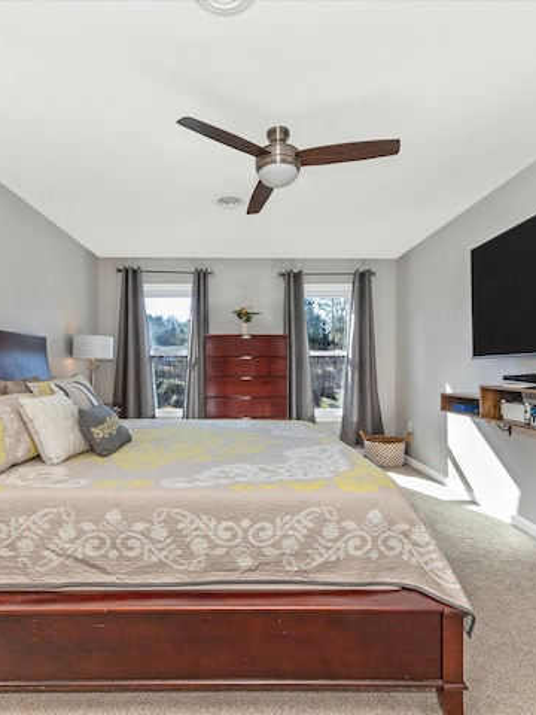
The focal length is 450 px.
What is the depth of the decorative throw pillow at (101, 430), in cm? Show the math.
Opposite edges: (91, 406), (116, 451)
True size ≈ 26.0 cm
Apparent size = sqrt((116 - 91)^2 + (451 - 406)^2) = 51 px
Distance from the camera = focal length * true size / apparent size = 450 * 26.0 / 51 = 229.4 cm
